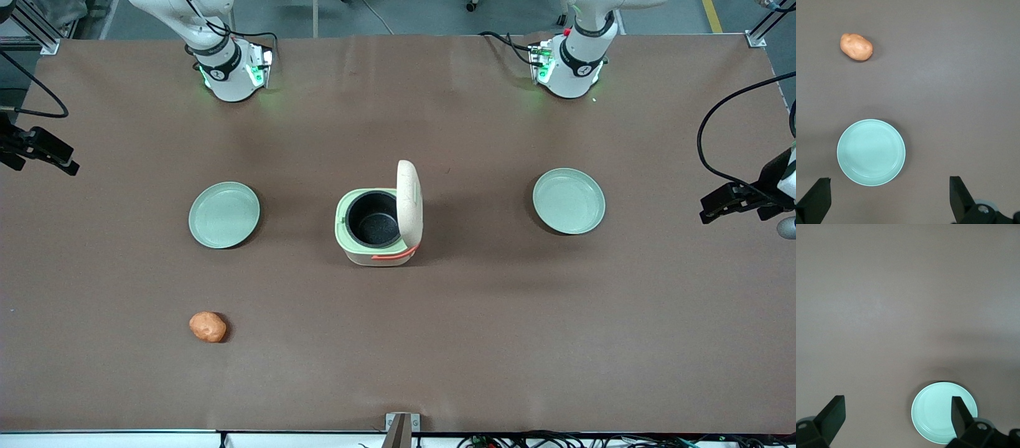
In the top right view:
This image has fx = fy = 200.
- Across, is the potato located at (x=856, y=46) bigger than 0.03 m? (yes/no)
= yes
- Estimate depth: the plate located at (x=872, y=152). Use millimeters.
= 602
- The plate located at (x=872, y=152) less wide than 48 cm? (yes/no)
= yes
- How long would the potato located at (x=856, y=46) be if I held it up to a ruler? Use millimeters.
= 92
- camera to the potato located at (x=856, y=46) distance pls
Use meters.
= 0.536
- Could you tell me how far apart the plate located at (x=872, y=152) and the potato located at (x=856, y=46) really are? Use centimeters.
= 30.5
